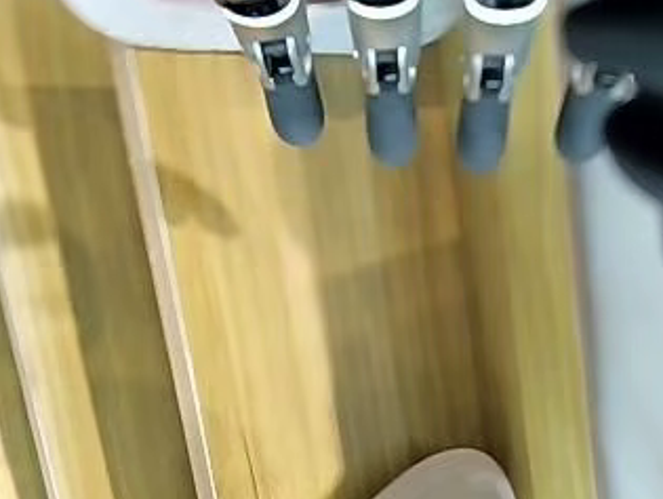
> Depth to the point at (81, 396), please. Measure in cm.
Maybe 43.3 cm.
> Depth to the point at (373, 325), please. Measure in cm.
Maybe 36.6 cm.
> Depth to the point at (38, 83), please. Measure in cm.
Maybe 42.3 cm.
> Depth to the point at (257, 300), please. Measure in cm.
Maybe 31.4 cm.
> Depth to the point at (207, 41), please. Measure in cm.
Maybe 26.6 cm.
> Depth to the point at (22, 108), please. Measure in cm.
Maybe 41.7 cm.
